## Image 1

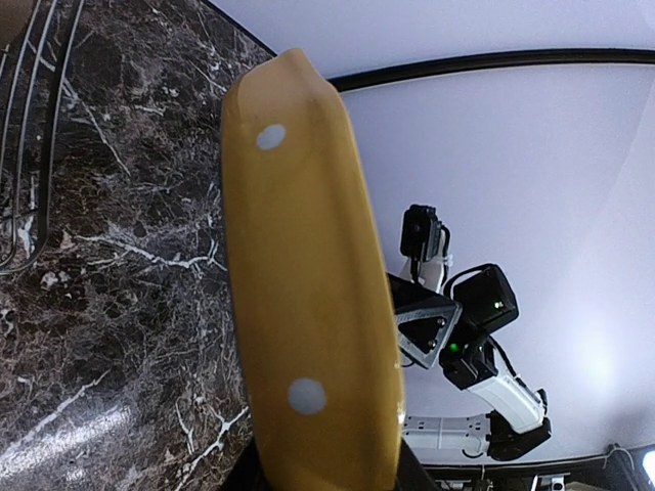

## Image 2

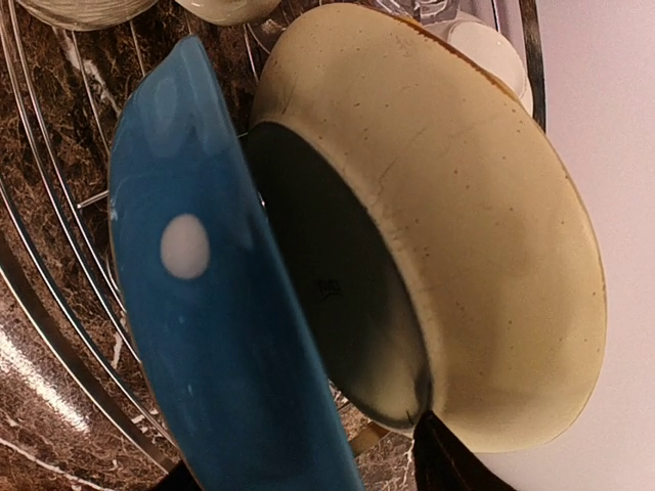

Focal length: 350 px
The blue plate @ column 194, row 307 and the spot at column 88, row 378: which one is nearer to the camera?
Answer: blue plate @ column 194, row 307
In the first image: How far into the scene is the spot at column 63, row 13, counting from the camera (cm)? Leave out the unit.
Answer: 21.3
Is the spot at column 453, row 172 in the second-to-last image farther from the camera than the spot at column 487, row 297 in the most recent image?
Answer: Yes
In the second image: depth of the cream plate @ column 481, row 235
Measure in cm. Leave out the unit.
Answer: 6.5
